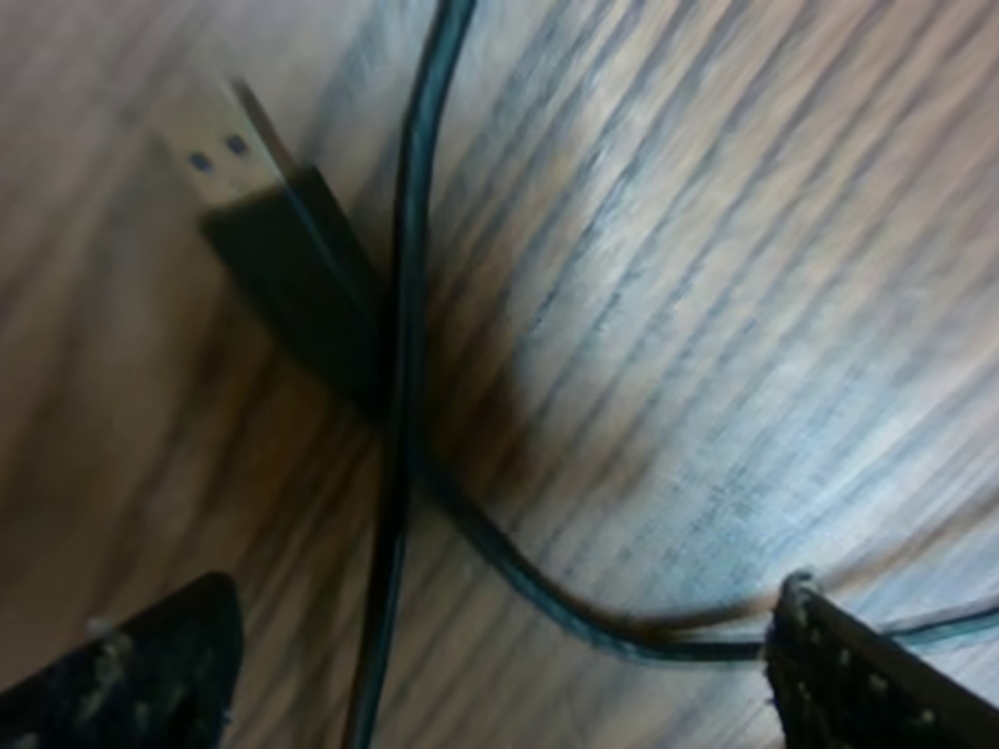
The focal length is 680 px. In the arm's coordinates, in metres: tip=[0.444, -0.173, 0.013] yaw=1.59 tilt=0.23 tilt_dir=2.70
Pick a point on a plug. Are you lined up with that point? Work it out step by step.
Plug: pixel (277, 231)
Where the gripper would land: (496, 545)
Offset right in the image: about -0.031 m
Offset up in the image: about 0.052 m
Image right, in the arm's axes = (cos(yaw), sin(yaw)) = (cos(1.59), sin(1.59)) = (-0.019, 1.000)
Image up, in the arm's axes = (-sin(yaw), cos(yaw)) = (-1.000, -0.019)
Move = offset right * image right + offset up * image up = -0.031 * (-0.019, 1.000) + 0.052 * (-1.000, -0.019) = (-0.051, -0.032) m
New position = tip + move = (0.444, -0.173) + (-0.051, -0.032) = (0.393, -0.205) m
Distance to move = sqrt((-0.051)^2 + (-0.032)^2) = 0.060 m
Lined up (within 0.02 m)? 0.060 >= 0.02, so no
